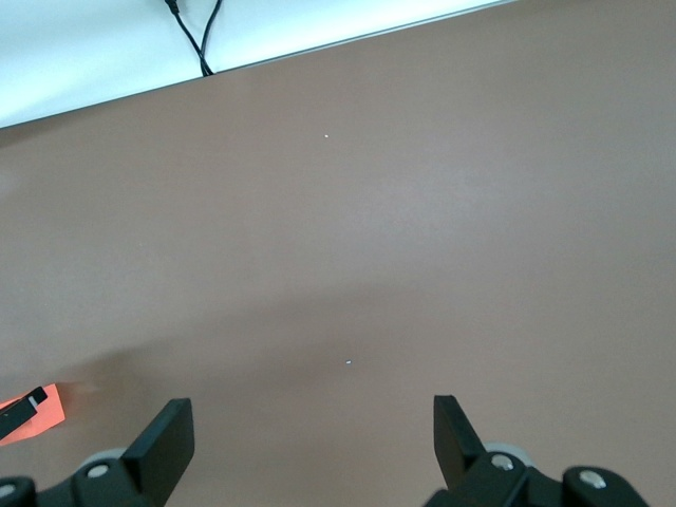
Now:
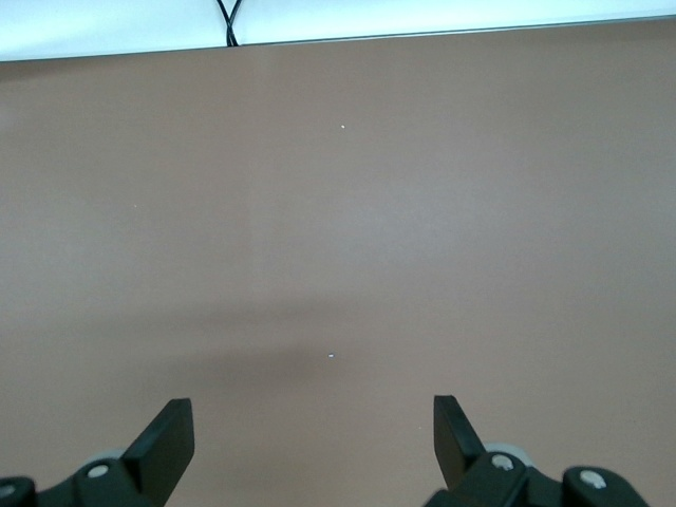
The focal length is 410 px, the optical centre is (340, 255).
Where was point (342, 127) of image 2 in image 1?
[325, 136]
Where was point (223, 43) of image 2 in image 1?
[199, 74]
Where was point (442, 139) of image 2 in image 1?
[425, 132]
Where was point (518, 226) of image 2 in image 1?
[514, 206]
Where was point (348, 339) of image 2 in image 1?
[361, 342]
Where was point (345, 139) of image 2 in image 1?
[330, 148]
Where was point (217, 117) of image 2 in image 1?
[203, 147]
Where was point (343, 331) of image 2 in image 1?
[356, 334]
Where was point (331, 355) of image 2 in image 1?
[347, 360]
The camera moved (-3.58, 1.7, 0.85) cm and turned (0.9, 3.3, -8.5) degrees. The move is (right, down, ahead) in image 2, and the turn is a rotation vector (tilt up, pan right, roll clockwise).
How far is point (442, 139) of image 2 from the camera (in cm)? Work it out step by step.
Match in image 1: (425, 132)
Lens distortion: small
Without the rotation = (425, 132) rotated by (-0.9, -3.3, 8.5) degrees = (417, 152)
Disparity in x = 417 − 442 = -25 px
Pixels from centre = 417 − 340 = 77 px
Depth = (focal length × move right − pixels from centre × move ahead) ÷ disparity = (410 × (-3.58) − 77 × 0.85) ÷ (-25) = (-1467.8 − 65.45) ÷ (-25) = -1533.25 ÷ (-25) = 61.3 cm
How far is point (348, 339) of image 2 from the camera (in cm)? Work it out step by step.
Match in image 1: (361, 342)
Lens distortion: small
Without the rotation = (361, 342) rotated by (-0.9, -3.3, 8.5) degrees = (324, 349)
Disparity in x = 324 − 348 = -24 px
Pixels from centre = 324 − 340 = -16 px
Depth = (focal length × move right − pixels from centre × move ahead) ÷ disparity = (410 × (-3.58) − (-16) × 0.85) ÷ (-24) = (-1467.8 − (-13.6)) ÷ (-24) = -1454.2 ÷ (-24) = 60.6 cm
